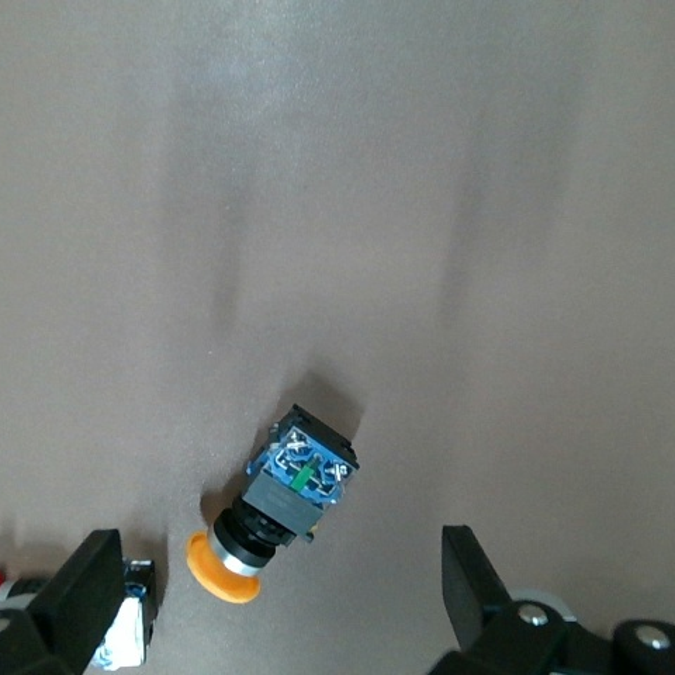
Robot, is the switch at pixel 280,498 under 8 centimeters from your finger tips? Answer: yep
